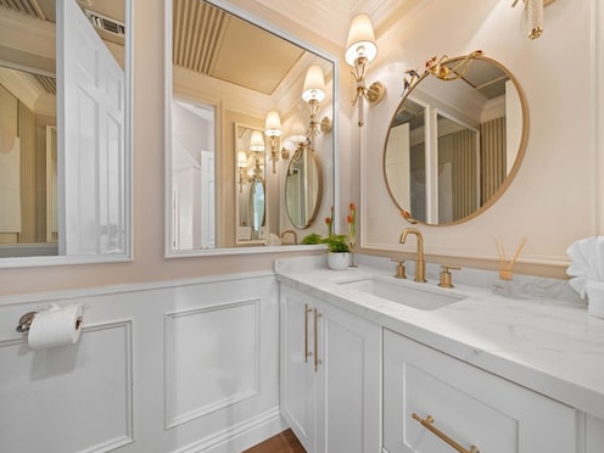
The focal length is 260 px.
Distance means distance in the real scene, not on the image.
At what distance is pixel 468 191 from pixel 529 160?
0.73 ft

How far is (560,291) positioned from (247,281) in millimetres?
1258

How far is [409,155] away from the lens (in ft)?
4.55

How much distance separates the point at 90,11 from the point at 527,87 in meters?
1.71

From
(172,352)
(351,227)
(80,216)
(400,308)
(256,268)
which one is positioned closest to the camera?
(400,308)

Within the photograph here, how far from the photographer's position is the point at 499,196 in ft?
3.40

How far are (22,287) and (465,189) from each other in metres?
1.75

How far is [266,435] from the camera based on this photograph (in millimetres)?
1373

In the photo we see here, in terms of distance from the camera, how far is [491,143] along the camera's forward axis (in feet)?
3.47

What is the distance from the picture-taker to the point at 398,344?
71 cm

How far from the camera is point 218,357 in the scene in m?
1.28

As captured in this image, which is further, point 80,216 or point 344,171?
point 344,171

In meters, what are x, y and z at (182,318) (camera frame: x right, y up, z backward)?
(-0.56, -0.43, -1.19)

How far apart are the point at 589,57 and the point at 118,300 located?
73.5 inches

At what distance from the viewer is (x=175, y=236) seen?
117 cm

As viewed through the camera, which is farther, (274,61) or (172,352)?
(274,61)

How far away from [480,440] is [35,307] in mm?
1383

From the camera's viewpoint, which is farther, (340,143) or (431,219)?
(340,143)

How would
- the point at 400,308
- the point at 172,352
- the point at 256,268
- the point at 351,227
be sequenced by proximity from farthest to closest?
the point at 351,227 > the point at 256,268 > the point at 172,352 > the point at 400,308

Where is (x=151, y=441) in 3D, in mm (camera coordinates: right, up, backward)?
(-656, -937, -1098)

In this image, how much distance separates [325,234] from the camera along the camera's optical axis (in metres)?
1.70

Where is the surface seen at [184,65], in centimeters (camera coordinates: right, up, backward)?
(-55, 75, -121)

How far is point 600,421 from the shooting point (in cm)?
40
